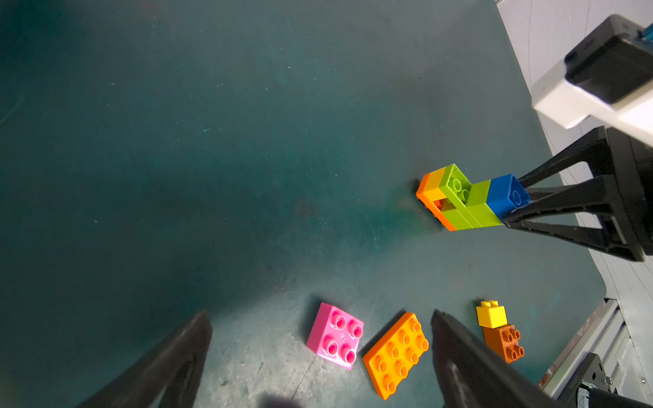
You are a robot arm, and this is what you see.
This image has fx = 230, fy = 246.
With image x growing to the right, if the target is the lime green brick seen at (481, 211) and the gripper is at the magenta square, is the error (target x minus gripper x) negative or positive?
A. positive B. negative
Answer: A
Suppose the magenta square is dragged straight away from the blue brick seen at (508, 196). Which way does it move in the camera's view, left or right?
A. right B. left
Answer: B
Which direction in the camera image, right or left, would you advise sending the gripper so it ends up nearer the blue brick seen at (508, 196)?
A. right B. left
Answer: A
If someone viewed this photo upside down, would the magenta square look lower than the lime green brick seen at (481, 211) to them?
A. no B. yes
Answer: A
